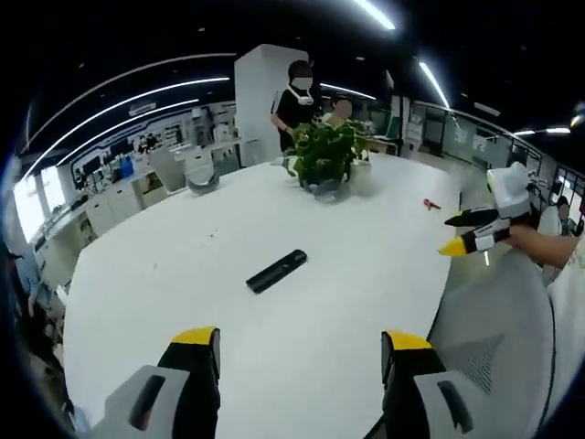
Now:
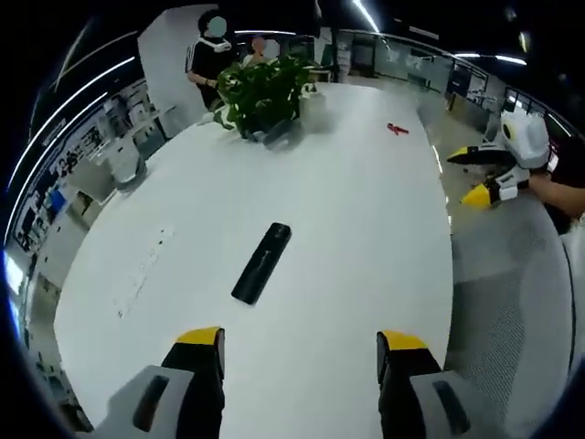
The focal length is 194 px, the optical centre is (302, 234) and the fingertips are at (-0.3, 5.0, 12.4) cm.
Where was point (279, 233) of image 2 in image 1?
[298, 257]
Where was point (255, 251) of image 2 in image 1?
[276, 262]
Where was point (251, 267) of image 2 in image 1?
[269, 271]
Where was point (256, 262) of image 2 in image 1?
[273, 269]
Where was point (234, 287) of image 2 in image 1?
[250, 278]
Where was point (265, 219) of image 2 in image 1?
[293, 246]
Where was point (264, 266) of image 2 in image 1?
[279, 273]
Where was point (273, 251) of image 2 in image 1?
[289, 266]
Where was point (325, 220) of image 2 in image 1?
[337, 258]
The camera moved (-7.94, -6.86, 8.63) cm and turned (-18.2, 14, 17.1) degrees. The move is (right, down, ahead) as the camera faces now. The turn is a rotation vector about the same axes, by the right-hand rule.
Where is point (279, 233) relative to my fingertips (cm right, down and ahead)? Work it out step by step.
Match in image 1: (298, 257)
Lens distortion: small
Without the rotation = (298, 257) rotated by (18.2, -14, -17.1) degrees = (247, 203)
Parallax in x = 247 - 279 = -32 px
Pixels from centre = 247 - 302 = -55 px
Depth = (focal length · move right - pixels from centre · move ahead) / parallax = (194 · (-7.94) - (-55) · 8.63) / (-32) = (-1540.36 - (-474.65)) / (-32) = -1065.71 / (-32) = 33.3 cm
Right of the camera = (x - centre x) · depth / focal length = (279 - 302) · 33.3 / 194 = -3.9 cm
Down from the camera = (y - centre y) · depth / focal length = (233 - 234) · 33.3 / 194 = -0.2 cm
Offset = (right, down, depth) - fingertips = (-3.9, -0.2, 33.3) - (-0.3, 5.0, 12.4) = (-3.6, -5.2, 20.9) cm
Is that point where the fingertips would close? no
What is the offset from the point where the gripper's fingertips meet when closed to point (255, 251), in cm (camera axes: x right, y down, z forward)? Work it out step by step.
Match in image 1: (276, 262)
Lens distortion: small
Without the rotation = (276, 262) rotated by (18.2, -14, -17.1) degrees = (226, 215)
Parallax in y = 215 - 251 = -36 px
Pixels from centre = 215 - 234 = -19 px
Depth = (focal length · move down - pixels from centre · move ahead) / parallax = (194 · (-6.86) - (-19) · 8.63) / (-36) = (-1330.84 - (-163.97)) / (-36) = -1166.87 / (-36) = 32.4 cm
Right of the camera ≈ -8.1 cm
Down from the camera ≈ 2.9 cm
Offset = (right, down, depth) - fingertips = (-8.1, 2.9, 32.4) - (-0.3, 5.0, 12.4) = (-7.8, -2.1, 20.0) cm
Is that point where the fingertips would close? no
